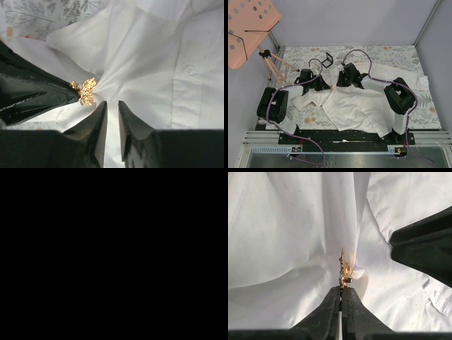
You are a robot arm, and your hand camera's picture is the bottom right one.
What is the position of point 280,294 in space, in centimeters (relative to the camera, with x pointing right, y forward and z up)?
(-4.4, 16.2, -2.8)

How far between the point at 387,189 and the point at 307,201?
11.0cm

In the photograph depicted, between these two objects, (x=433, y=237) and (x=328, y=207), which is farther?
(x=328, y=207)

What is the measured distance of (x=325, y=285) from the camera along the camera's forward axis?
0.19m

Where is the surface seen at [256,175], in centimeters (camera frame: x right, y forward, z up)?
(-5.5, 14.8, 5.2)

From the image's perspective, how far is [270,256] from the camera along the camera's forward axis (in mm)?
158

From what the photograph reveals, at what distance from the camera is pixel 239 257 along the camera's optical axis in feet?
0.47

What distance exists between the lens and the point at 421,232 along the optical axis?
0.16 metres

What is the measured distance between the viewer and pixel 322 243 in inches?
7.27

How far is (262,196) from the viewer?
152 millimetres

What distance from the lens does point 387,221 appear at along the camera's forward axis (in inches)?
9.84

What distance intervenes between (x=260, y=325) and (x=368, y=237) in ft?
0.44

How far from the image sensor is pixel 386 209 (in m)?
0.25

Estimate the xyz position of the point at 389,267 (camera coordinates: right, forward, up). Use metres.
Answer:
(0.056, 0.250, -0.013)

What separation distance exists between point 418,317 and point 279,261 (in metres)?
0.24

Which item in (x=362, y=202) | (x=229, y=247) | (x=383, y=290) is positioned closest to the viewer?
(x=229, y=247)

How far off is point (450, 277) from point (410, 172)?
0.517 ft

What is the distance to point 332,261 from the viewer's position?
192mm

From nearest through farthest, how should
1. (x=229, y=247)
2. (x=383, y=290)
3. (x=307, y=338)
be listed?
(x=307, y=338)
(x=229, y=247)
(x=383, y=290)

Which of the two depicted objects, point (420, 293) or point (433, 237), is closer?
point (433, 237)

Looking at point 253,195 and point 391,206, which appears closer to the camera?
point 253,195

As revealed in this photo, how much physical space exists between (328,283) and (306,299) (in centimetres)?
2.6

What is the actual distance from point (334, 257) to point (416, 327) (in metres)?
0.20
